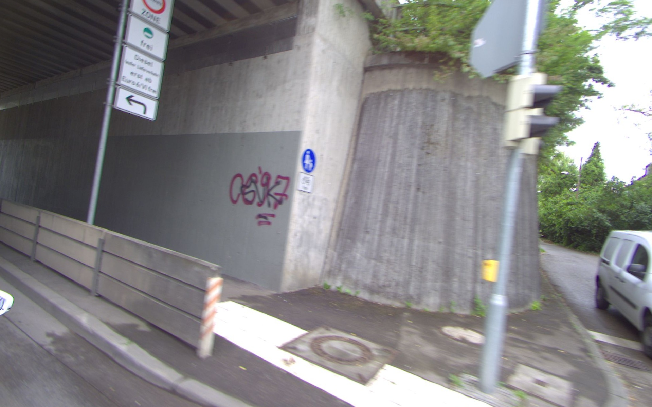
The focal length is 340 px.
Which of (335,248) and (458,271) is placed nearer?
(458,271)

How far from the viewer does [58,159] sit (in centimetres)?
1116

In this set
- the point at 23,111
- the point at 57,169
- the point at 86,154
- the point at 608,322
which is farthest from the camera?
the point at 23,111

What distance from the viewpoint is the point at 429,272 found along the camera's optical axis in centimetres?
576

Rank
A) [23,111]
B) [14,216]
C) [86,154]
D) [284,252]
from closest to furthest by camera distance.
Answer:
[284,252] < [14,216] < [86,154] < [23,111]

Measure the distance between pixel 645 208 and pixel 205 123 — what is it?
25810 millimetres

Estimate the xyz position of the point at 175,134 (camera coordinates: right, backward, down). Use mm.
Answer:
(-3425, -7543, -1684)

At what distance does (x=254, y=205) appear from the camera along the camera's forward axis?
5.98 meters

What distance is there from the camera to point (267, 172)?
5879mm

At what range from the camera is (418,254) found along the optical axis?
19.2 feet

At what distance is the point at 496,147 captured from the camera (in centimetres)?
631

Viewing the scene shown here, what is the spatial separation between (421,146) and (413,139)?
0.20 meters

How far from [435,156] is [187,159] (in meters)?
5.13

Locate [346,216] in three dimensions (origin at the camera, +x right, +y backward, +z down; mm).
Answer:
(354, -6387, 80)

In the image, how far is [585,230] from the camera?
2632 cm

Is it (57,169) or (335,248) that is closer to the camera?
(335,248)

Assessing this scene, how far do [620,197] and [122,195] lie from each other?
91.4ft

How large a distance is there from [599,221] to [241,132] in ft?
80.1

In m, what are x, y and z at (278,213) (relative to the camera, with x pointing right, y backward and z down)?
(-0.82, -5.64, 0.02)

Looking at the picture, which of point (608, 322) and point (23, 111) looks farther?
point (23, 111)

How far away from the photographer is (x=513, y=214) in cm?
316

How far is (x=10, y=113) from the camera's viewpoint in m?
14.7

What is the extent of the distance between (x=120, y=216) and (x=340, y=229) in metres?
6.00
